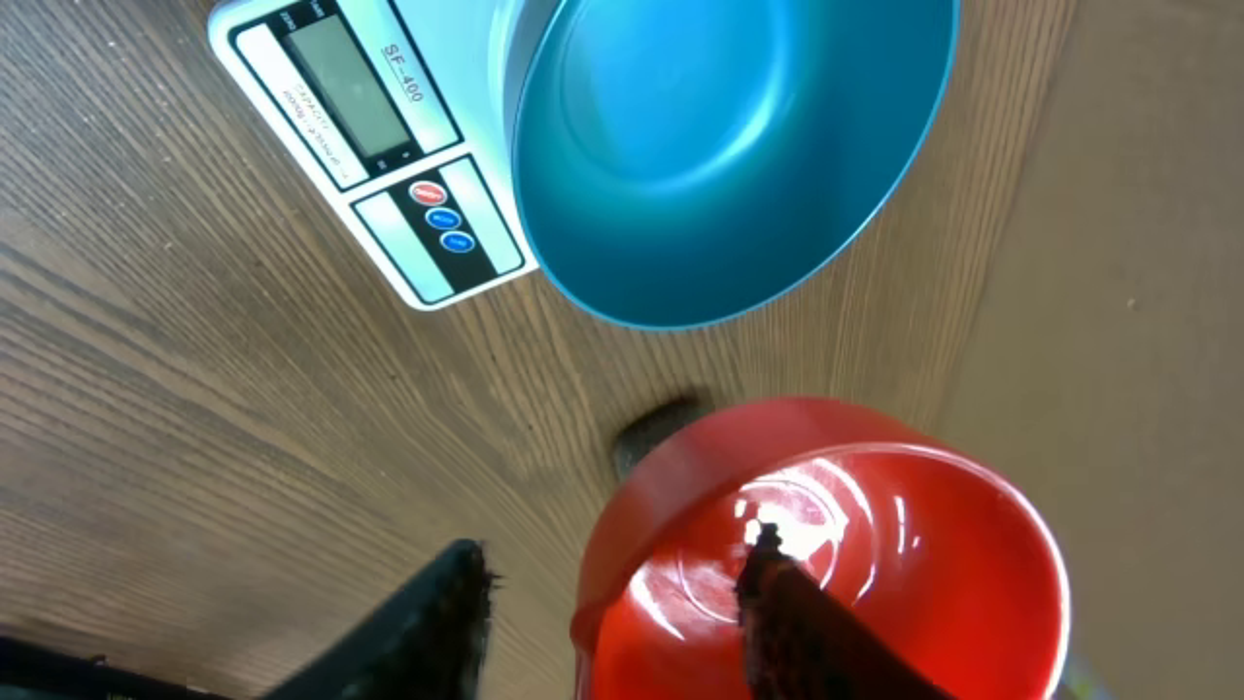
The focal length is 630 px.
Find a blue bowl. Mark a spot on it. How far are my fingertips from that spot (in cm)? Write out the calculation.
Where the fingertips would meet: at (617, 575), depth ≈ 9.5 cm
Blue bowl: at (727, 115), depth ≈ 28.2 cm
Forward = object depth − fingertip depth = 28.2 − 9.5 = 18.7 cm
Right of the fingertips ≈ 4.7 cm
Down from the fingertips ≈ -13.9 cm
Straight-line distance = √(forward² + right² + down²) = √(18.7² + 4.7² + (-13.9)²) = 23.8 cm
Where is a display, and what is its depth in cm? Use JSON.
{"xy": [321, 45], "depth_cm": 21.8}
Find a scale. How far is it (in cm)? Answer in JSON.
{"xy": [378, 78], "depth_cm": 23.1}
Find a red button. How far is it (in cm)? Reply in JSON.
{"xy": [430, 193], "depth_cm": 27.0}
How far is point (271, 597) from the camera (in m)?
0.446
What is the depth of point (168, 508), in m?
0.352
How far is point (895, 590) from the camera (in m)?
0.106
